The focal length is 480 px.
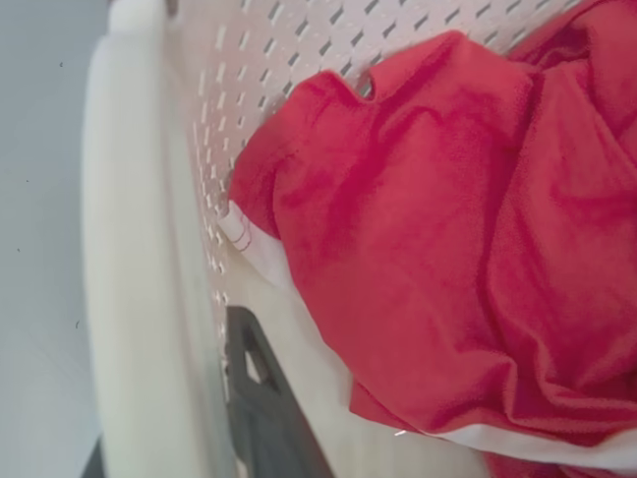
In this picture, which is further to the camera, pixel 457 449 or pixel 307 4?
pixel 457 449

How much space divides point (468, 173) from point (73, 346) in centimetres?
17.6

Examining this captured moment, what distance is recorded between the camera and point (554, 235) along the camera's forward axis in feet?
0.605

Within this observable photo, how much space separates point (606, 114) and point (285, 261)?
0.124 meters

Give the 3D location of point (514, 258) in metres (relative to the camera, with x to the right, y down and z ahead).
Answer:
(0.069, 0.007, 0.192)

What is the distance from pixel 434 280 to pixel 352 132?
0.067 m

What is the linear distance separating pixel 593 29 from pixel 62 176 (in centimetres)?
21.2

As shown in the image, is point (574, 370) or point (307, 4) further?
point (574, 370)

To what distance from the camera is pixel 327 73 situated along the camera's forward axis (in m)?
0.189

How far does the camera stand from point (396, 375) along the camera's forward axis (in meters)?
0.189

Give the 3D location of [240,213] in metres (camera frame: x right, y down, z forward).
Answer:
(-0.032, -0.010, 0.193)

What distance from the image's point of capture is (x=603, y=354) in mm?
179

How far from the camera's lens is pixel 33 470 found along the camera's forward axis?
180 mm

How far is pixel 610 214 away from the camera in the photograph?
0.594 feet

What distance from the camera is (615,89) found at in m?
0.185

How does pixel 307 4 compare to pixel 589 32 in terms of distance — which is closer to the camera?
pixel 307 4

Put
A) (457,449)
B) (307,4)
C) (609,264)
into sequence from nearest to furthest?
1. (307,4)
2. (609,264)
3. (457,449)

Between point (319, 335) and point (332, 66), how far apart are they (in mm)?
108

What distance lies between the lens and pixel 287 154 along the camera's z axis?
0.641 feet

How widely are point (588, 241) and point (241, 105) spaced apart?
0.126 meters

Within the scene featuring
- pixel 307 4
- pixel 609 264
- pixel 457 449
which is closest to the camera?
pixel 307 4

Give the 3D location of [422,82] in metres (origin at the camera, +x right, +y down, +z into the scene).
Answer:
(0.039, -0.061, 0.200)

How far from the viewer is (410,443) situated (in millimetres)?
208
